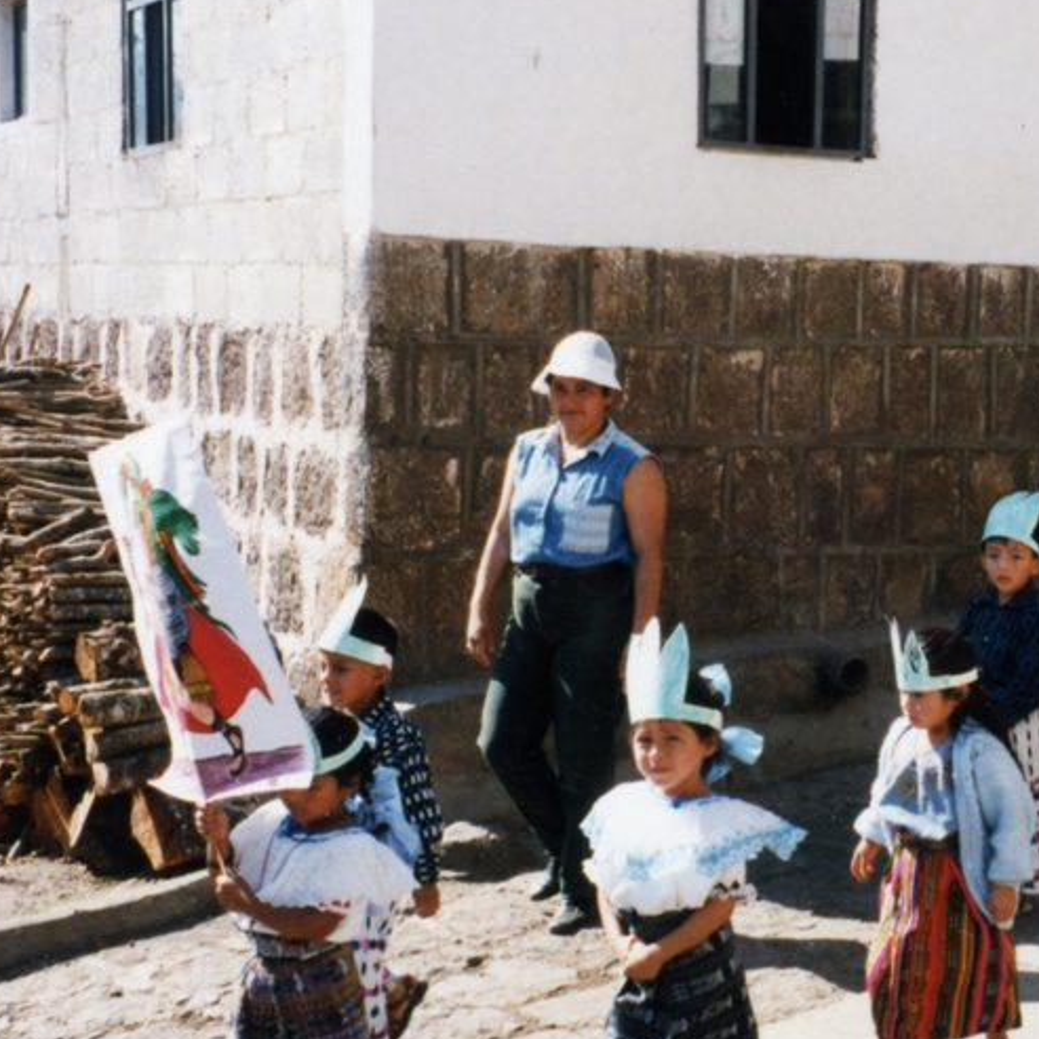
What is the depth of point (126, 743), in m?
7.555
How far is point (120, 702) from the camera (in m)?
7.557
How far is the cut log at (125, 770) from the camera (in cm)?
750.4
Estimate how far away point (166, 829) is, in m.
7.330
